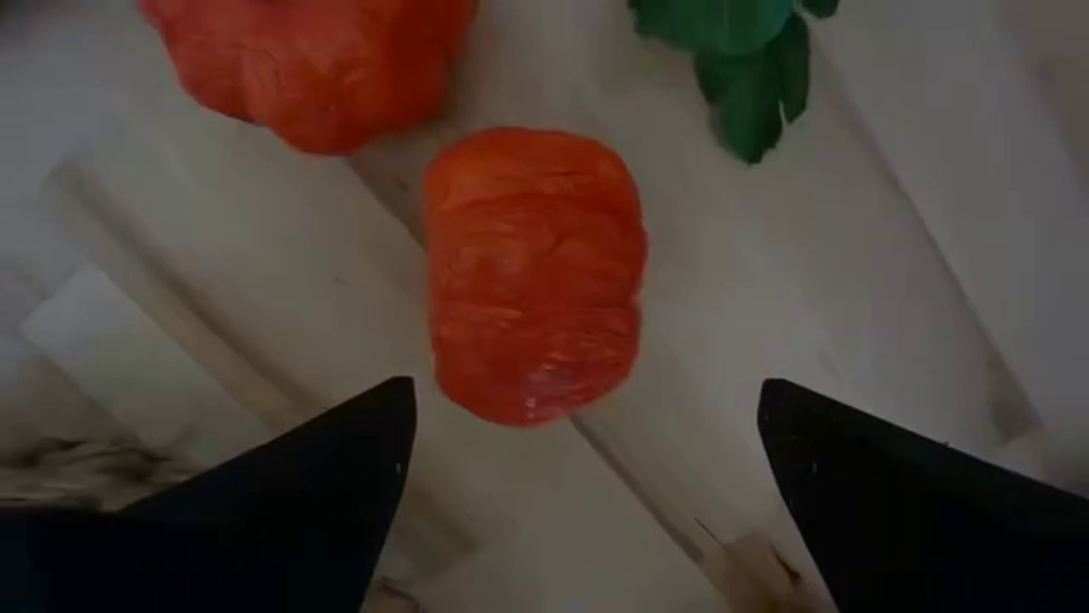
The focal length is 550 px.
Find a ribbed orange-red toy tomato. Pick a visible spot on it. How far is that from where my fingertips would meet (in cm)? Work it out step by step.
Where the fingertips would meet: at (598, 408), depth: about 11.0 cm
Ribbed orange-red toy tomato: at (531, 271), depth: about 12.1 cm
Ahead = object depth - fingertip depth = 12.1 - 11.0 = 1.1 cm
Right of the fingertips: about -1.4 cm
Down from the fingertips: about -2.8 cm
Total distance = sqrt(ahead^2 + right^2 + down^2) = sqrt(1.1^2 + (-1.4)^2 + (-2.8)^2) = 3.3 cm
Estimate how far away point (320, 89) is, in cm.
12.5
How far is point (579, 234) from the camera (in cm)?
12.2
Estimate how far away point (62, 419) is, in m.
0.21
